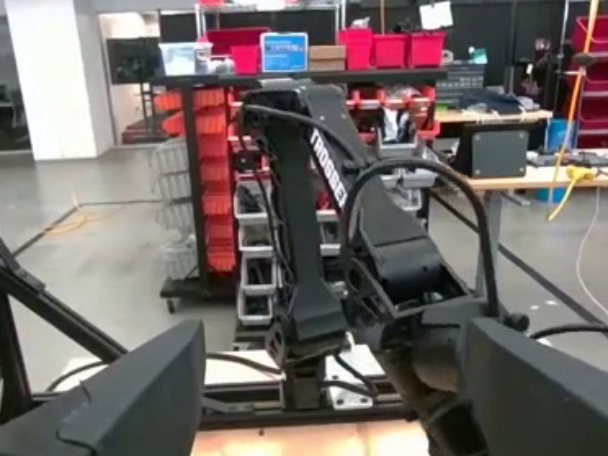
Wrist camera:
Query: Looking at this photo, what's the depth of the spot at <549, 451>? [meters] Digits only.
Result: 0.08
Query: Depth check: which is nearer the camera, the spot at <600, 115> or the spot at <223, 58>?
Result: spot at <223, 58>
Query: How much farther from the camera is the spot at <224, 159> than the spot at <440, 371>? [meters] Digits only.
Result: 2.17
